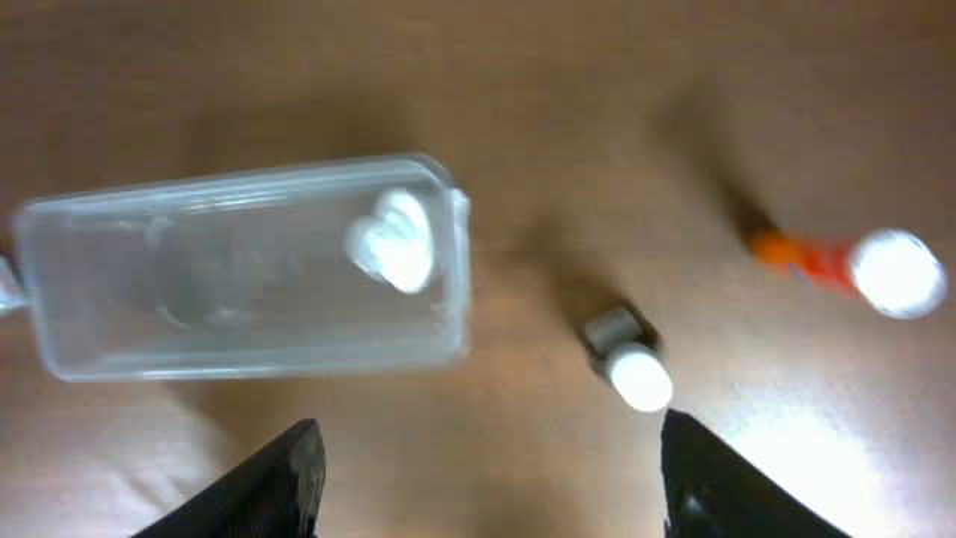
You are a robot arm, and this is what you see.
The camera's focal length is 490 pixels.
**Advance the TCP 310 mm along its approach direction: would it remain short of the white cap at column 638, row 375?**
no

**Advance the TCP 150 mm along its approach direction: would it remain short of the container at column 266, row 274?**
yes

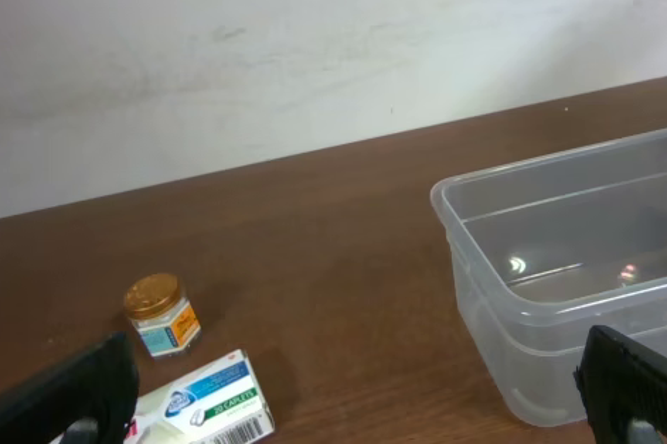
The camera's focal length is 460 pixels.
**Advance the TCP 300 mm along its approach direction: would it remain short of the jar at column 160, row 316?**
no

**Advance the TCP 100 mm along its approach direction: would it remain short of the container at column 579, row 225?**
yes

